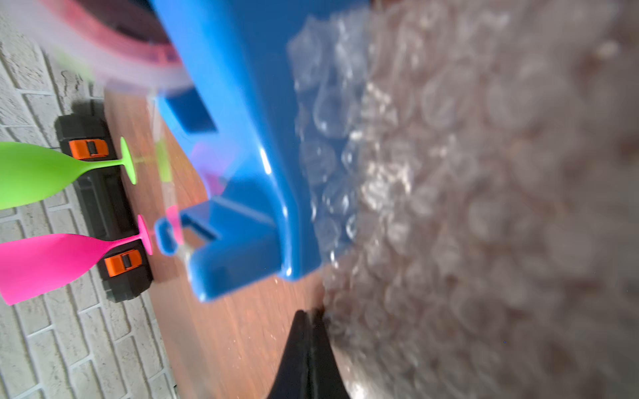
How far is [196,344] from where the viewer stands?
0.310 metres

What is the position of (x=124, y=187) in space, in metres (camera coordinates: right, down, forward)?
(-0.388, -0.018, 0.467)

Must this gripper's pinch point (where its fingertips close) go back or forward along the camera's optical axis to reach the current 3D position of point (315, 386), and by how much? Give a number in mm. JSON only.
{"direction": "back", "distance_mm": 28}

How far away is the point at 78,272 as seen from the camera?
35.7 centimetres

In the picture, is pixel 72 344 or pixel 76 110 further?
pixel 72 344

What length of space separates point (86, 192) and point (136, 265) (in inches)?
6.74

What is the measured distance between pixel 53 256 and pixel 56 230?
41.9 cm

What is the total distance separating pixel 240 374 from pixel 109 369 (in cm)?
75.4

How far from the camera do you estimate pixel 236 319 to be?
0.169 m

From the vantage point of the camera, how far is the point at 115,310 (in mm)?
666

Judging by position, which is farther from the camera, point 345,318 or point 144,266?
point 144,266

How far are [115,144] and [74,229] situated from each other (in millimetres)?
382

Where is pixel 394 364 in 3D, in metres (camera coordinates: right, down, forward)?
(0.026, 0.048, 0.069)

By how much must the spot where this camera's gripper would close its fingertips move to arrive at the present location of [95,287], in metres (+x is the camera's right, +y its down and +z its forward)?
(-0.624, 0.195, 0.550)

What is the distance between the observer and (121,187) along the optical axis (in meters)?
0.483

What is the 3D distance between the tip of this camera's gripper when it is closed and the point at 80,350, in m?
0.883

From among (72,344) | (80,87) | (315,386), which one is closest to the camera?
(315,386)

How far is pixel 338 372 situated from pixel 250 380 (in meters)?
0.149

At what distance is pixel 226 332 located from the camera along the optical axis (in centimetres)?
19.4

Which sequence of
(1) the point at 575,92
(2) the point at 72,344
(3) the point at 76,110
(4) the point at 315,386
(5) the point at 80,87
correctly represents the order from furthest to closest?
1. (2) the point at 72,344
2. (3) the point at 76,110
3. (5) the point at 80,87
4. (4) the point at 315,386
5. (1) the point at 575,92

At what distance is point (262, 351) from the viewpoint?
0.147 metres

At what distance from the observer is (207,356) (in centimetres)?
27.3

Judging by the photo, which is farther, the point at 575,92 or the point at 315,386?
the point at 315,386

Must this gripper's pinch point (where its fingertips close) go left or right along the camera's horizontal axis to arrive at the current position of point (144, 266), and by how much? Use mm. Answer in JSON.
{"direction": "left", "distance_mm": 356}

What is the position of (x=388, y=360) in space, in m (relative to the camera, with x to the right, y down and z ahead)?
(0.025, 0.048, 0.070)

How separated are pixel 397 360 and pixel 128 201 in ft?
1.909

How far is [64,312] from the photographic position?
0.599 m
